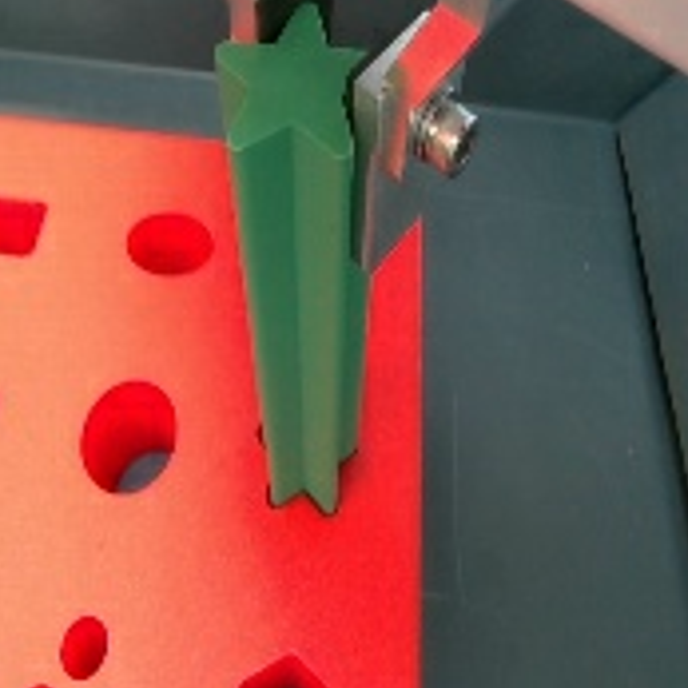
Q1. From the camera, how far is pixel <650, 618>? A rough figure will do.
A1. Roughly 27 centimetres from the viewpoint.

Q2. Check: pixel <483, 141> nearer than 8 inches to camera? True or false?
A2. false

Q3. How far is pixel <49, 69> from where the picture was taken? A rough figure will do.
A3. I'd estimate 37 centimetres.

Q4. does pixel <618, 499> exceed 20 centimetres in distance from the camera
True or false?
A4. true

